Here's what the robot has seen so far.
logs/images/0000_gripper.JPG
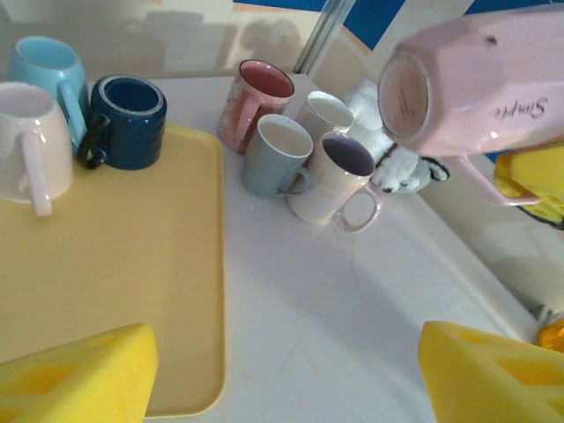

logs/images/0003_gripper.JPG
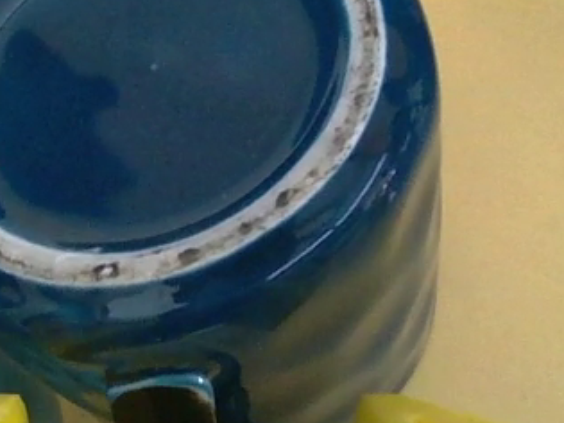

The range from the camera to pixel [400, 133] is 88 mm.
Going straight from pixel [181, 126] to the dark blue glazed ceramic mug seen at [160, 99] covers 6 mm.
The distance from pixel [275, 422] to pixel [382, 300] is 28 mm.
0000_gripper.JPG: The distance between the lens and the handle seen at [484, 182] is 211 mm.
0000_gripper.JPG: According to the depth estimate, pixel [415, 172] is 614 mm from the camera.
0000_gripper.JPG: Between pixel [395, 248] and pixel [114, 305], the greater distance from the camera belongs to pixel [395, 248].
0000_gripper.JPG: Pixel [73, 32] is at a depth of 467 mm.
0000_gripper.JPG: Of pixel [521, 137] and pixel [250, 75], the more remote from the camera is pixel [250, 75].
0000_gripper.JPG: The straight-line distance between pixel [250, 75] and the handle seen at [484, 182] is 389 mm.
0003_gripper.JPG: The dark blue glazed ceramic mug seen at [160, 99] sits 99 mm from the camera.
